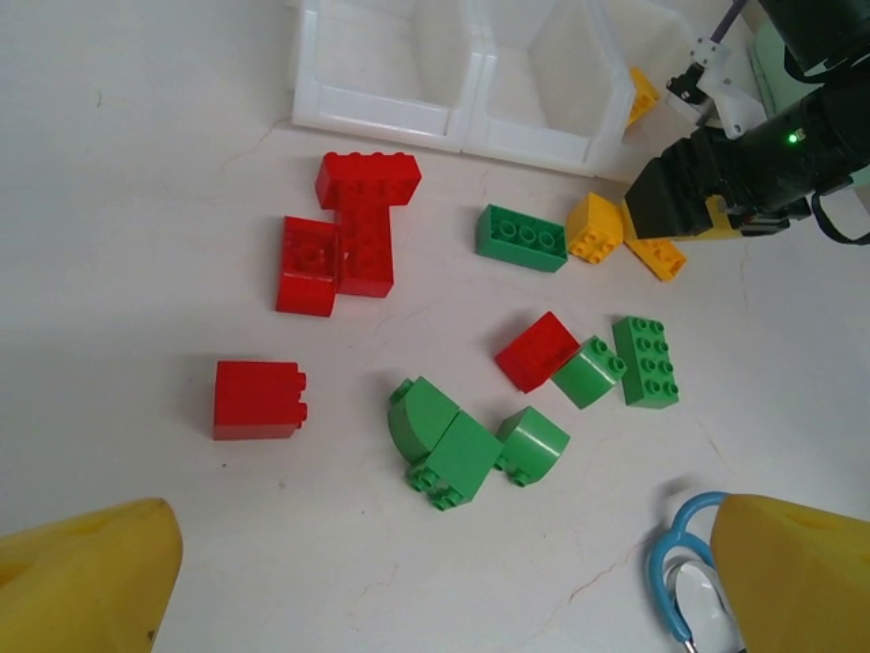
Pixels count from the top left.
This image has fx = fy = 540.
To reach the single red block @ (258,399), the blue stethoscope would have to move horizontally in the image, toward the left.
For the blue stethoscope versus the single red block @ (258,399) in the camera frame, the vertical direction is down.
